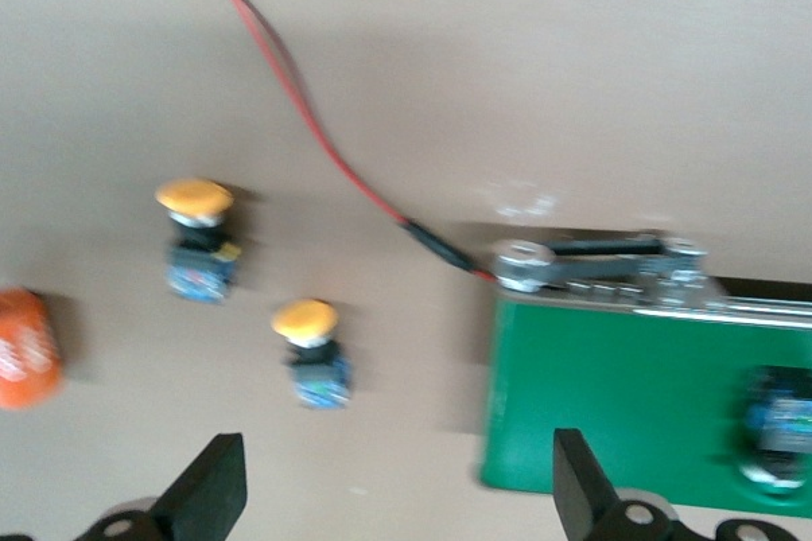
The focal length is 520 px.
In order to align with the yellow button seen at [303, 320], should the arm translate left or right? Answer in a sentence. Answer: For alignment with the yellow button seen at [303, 320], the direction of travel is left.
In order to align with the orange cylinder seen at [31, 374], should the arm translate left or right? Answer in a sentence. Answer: For alignment with the orange cylinder seen at [31, 374], the direction of travel is left.
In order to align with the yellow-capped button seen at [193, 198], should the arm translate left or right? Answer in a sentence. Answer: For alignment with the yellow-capped button seen at [193, 198], the direction of travel is left.
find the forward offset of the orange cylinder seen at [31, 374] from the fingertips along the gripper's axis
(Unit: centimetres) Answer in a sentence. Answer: Along the gripper's pointing direction, the orange cylinder seen at [31, 374] lies ahead of the fingertips by 21.9 centimetres.
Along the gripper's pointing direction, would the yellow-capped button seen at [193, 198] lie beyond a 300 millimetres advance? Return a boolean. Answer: false
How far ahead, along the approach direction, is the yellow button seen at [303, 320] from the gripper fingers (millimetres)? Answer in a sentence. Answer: The approach depth from the fingertips to the yellow button seen at [303, 320] is about 203 millimetres.
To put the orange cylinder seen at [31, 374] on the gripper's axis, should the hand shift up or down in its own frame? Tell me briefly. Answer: You'd move down.
